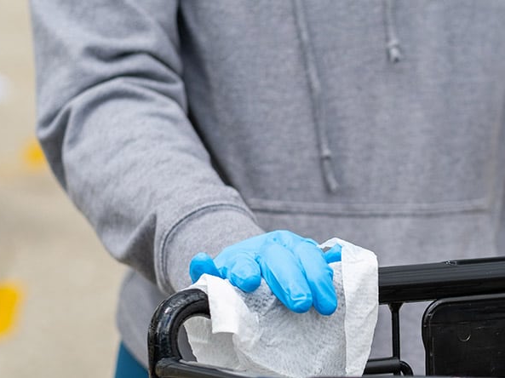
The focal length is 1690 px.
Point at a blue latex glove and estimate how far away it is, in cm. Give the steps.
Location: (277, 269)
Opposite edges: (195, 255), (331, 279)
Span in the image = √((331 − 195)² + (279 − 255)²) = 138 px
Actual span ≈ 10.3 cm
Distance from the camera = focal length × actual span ÷ span in the image = 1690 × 10.3 ÷ 138 = 126.1 cm
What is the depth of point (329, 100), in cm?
165.1
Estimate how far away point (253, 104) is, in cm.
162.9
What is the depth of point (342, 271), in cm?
126.5
